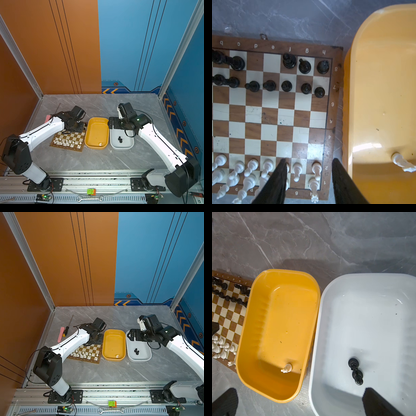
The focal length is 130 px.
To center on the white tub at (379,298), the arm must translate right.
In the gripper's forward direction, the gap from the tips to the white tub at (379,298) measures 7.2 in.
